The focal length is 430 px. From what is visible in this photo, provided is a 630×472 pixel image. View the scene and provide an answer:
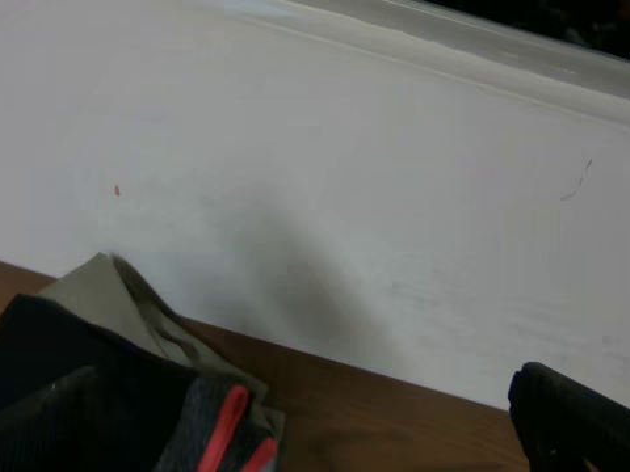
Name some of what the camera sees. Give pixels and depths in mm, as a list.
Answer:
- black trousers (45, 392): 76 mm
- khaki garment (120, 283): 396 mm
- grey waistband (197, 420): 317 mm

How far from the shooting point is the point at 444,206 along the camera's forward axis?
34.1 cm

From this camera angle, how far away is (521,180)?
0.314m

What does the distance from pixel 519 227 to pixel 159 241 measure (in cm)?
33.1

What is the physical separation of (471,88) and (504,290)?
7.63 inches

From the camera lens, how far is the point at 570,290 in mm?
372

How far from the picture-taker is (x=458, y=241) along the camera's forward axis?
36.0 centimetres

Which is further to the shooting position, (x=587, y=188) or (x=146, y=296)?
(x=146, y=296)

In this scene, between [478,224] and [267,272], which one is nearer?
[478,224]

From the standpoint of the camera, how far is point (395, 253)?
381 mm

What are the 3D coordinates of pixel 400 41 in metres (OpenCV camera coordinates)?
(0.054, -0.123, 0.268)

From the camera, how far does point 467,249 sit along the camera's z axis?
364 mm

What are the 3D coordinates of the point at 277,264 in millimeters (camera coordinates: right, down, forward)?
(-37, 27, 416)

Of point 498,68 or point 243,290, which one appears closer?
point 498,68

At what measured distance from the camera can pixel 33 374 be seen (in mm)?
324

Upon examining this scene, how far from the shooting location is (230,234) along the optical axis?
40.2 cm

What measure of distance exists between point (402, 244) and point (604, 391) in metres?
0.294

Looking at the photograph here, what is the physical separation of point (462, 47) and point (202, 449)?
0.324m
